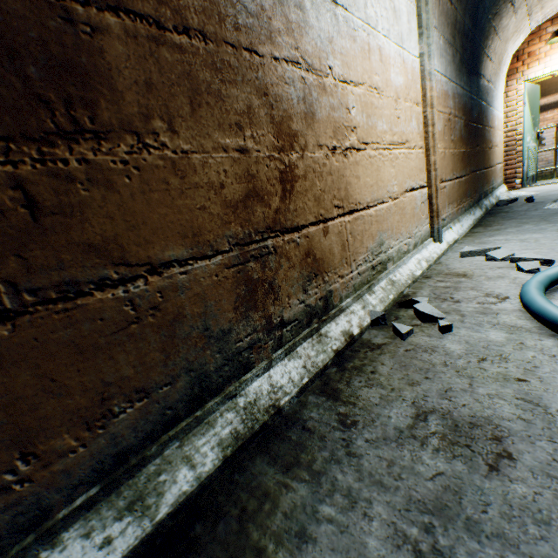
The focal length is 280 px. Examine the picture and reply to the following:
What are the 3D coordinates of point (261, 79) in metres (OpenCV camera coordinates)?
(-0.07, -0.73, 1.03)

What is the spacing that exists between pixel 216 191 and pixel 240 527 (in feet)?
3.05

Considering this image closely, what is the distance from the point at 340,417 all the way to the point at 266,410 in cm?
26

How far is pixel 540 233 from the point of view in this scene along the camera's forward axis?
2.61m

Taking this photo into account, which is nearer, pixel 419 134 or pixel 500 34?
pixel 419 134

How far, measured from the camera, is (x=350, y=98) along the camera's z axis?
1482 mm

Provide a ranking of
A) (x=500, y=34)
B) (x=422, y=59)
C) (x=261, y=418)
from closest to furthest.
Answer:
(x=261, y=418), (x=422, y=59), (x=500, y=34)

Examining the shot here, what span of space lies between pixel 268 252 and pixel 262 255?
35 mm

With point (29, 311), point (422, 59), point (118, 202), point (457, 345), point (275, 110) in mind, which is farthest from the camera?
point (422, 59)

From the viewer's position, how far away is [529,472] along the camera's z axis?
2.22ft

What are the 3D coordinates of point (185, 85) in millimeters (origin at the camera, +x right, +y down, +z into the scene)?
(-274, -564, 815)

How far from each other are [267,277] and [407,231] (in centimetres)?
153

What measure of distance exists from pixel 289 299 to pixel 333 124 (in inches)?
35.4

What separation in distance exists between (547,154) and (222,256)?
1268 centimetres

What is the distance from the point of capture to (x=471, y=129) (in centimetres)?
370

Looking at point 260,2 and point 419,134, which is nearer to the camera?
point 260,2

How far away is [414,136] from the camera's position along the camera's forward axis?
2.19 metres

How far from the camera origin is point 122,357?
717mm

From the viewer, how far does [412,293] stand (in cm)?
186

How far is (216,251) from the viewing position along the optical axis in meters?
0.91

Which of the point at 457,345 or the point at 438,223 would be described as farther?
the point at 438,223

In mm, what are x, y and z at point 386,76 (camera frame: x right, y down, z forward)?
(690, -1299, 1788)

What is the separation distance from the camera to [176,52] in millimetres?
793
